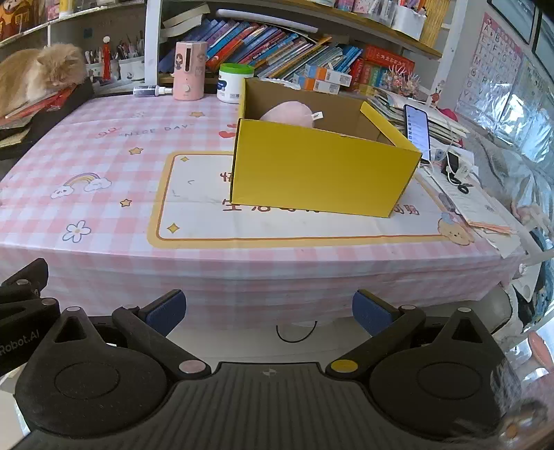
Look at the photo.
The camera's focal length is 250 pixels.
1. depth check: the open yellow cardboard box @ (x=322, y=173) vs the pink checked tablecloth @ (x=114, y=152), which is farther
pink checked tablecloth
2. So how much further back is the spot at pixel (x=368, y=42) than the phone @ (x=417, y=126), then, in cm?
20.1
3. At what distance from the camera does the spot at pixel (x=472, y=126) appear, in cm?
104.7
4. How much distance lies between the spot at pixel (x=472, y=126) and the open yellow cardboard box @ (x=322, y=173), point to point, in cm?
143.5
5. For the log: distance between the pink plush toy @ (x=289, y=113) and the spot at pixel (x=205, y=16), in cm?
53.8
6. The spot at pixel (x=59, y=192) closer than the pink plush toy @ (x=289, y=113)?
Yes.
